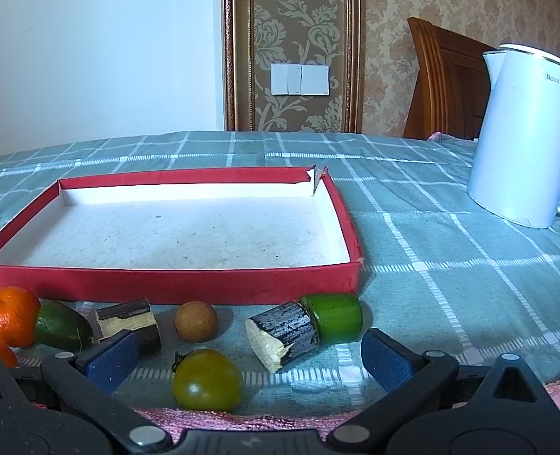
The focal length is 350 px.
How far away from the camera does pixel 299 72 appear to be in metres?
0.903

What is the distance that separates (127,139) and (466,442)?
0.732 metres

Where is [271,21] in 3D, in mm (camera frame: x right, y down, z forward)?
(-12, -552, 813)

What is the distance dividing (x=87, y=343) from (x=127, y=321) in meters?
0.040

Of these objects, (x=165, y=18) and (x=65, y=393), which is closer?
(x=65, y=393)

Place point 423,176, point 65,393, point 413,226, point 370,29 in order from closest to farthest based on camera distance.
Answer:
point 65,393, point 413,226, point 423,176, point 370,29

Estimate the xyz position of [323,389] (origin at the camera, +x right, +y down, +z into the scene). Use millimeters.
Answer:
(25, 89, 177)

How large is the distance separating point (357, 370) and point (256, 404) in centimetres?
6.4

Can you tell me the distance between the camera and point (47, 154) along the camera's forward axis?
23.56 inches

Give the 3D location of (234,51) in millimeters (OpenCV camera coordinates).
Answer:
(-109, -456, 811)

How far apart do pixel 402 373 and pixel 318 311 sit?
0.098 metres

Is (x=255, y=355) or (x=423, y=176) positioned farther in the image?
(x=423, y=176)

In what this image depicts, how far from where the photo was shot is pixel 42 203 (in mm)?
325

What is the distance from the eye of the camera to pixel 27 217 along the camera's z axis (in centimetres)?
29.4

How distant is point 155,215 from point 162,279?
0.152m

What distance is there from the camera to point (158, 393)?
0.543ft

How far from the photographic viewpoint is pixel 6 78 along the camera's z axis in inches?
26.66

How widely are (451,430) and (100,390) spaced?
75mm

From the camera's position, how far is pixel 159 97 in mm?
881

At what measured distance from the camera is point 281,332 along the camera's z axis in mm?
176

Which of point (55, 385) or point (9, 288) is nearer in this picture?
point (55, 385)

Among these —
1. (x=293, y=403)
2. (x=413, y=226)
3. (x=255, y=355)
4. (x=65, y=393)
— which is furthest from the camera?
(x=413, y=226)

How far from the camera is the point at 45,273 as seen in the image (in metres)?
0.206
